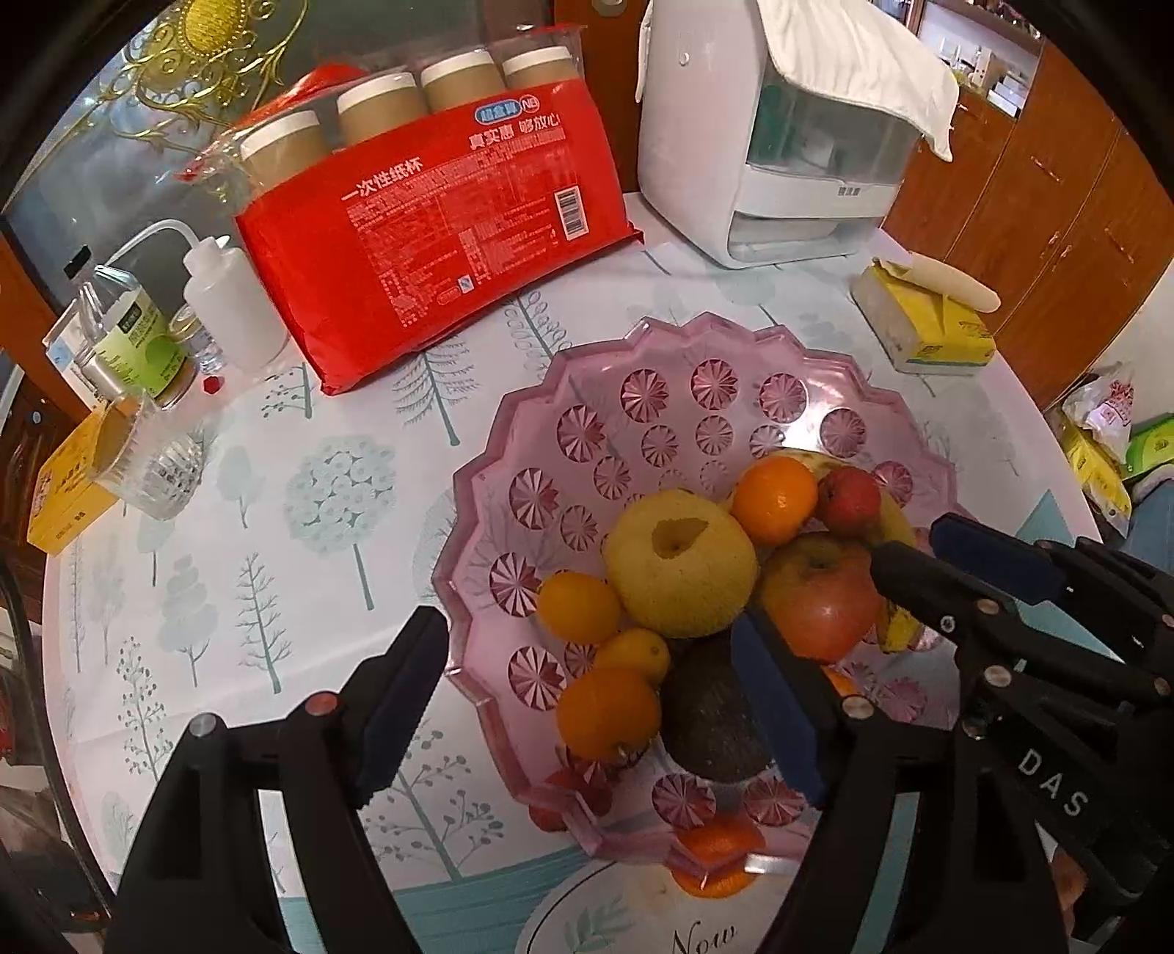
<question>How far away does the white appliance at (770, 140) sit from the point where this was shot?</question>
<answer>0.232 m.</answer>
<question>the yellow pear at (679, 562) how wide</question>
<answer>0.069 m.</answer>
<question>Which of the two, the small red fruit at (847, 500) or the dark avocado at (708, 723), is further from the camera?</question>
<answer>The small red fruit.</answer>
<question>which of the tissue pack at (924, 323) and the red apple at (822, 599) does the camera see from farther away</question>
<answer>The tissue pack.</answer>
